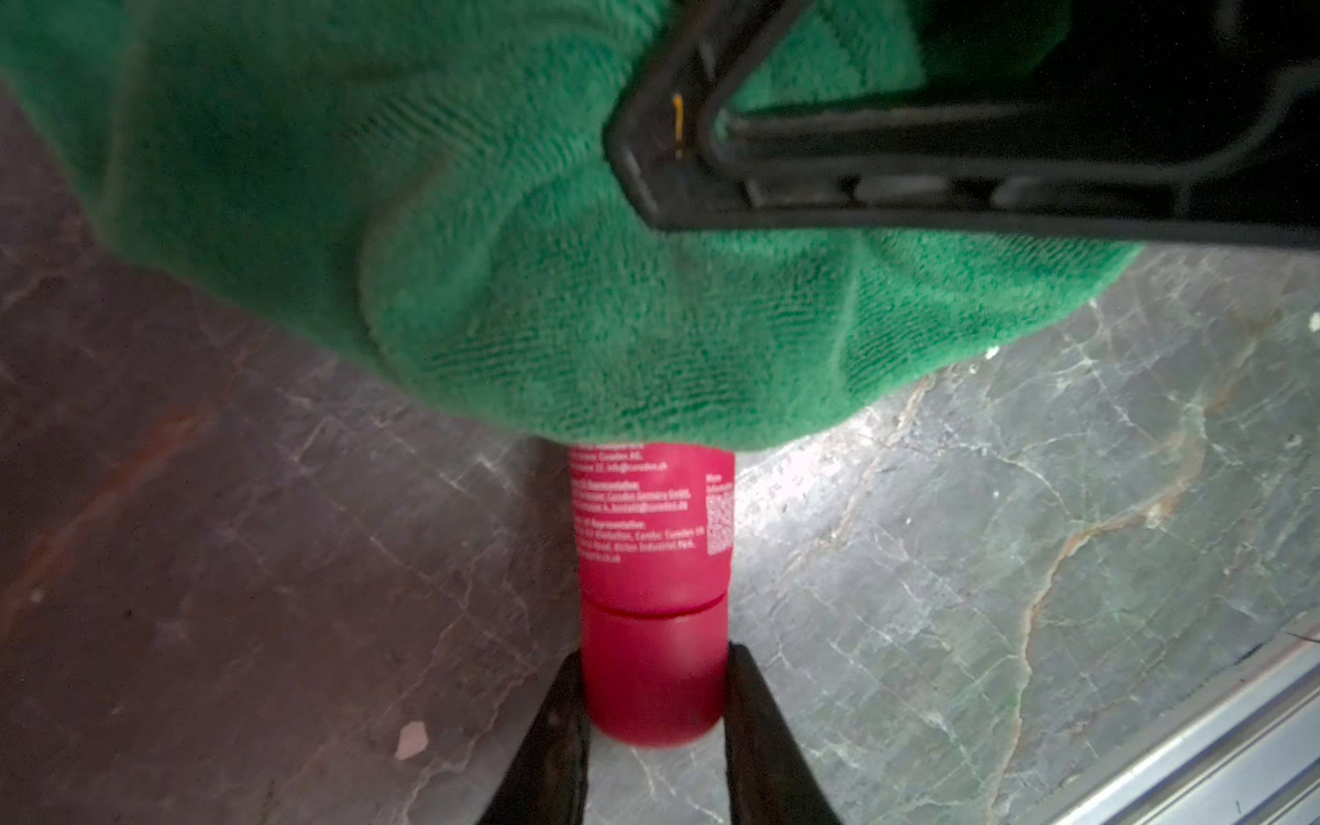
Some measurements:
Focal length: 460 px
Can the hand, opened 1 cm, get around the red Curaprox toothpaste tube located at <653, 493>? no
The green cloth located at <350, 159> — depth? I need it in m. 0.074 m
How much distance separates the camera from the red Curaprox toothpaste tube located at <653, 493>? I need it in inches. 3.0 in
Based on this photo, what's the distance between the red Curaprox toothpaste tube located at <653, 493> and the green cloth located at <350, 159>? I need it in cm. 7.0 cm
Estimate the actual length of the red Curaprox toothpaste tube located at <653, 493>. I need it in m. 0.048 m
